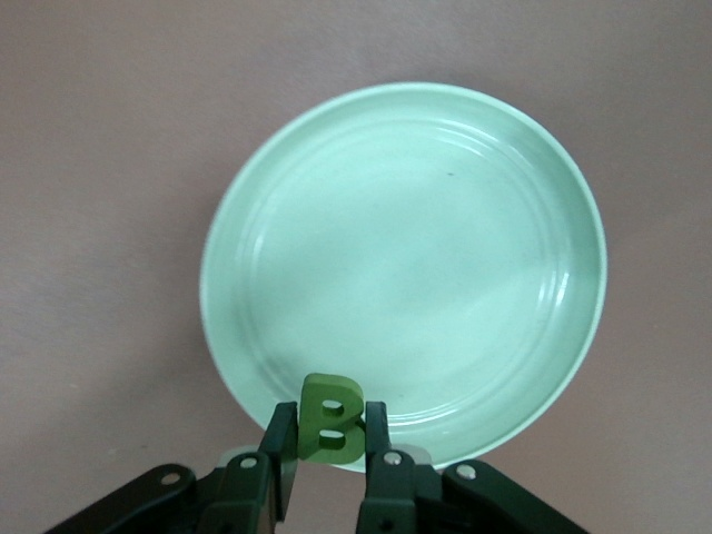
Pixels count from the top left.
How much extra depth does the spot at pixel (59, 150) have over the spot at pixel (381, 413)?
5.0 centimetres
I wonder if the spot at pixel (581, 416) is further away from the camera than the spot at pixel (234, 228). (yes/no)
yes
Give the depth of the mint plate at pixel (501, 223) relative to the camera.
22.3 centimetres
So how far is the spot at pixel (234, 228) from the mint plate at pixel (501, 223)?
13.4 centimetres
